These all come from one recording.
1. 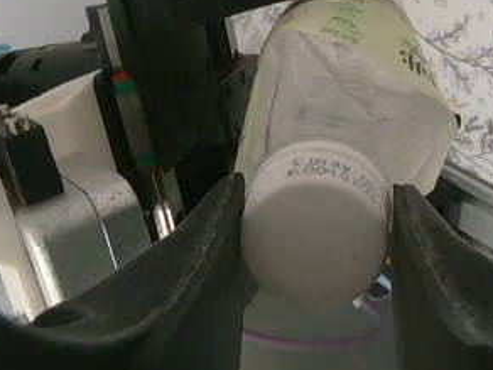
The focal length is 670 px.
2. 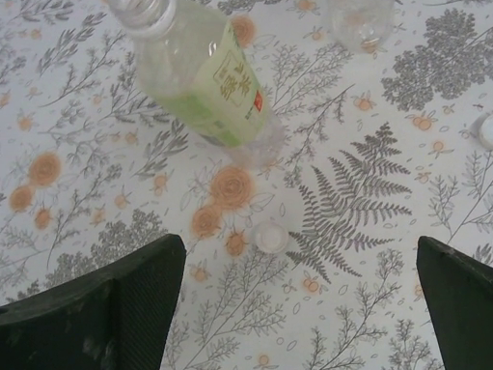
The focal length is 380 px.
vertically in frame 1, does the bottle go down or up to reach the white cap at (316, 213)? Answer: down
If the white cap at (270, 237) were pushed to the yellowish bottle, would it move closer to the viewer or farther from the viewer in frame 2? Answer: closer
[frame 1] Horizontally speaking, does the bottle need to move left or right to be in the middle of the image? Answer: left
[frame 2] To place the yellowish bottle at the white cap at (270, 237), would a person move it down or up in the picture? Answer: down
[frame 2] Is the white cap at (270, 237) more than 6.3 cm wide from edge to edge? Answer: No
